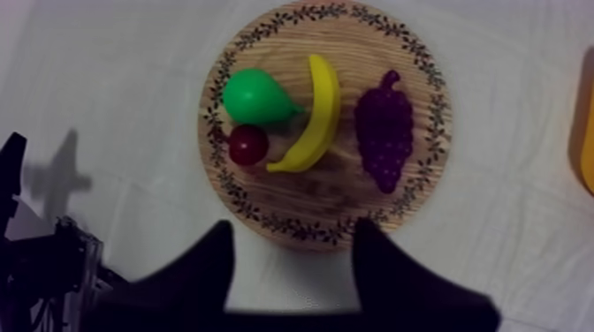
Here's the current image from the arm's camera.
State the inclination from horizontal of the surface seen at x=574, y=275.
roughly 0°
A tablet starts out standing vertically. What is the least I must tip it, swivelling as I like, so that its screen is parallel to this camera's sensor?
roughly 81°
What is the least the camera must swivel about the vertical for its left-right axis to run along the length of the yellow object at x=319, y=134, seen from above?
roughly 68°
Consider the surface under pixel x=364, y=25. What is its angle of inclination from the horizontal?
roughly 7°
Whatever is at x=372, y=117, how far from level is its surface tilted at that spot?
roughly 23°
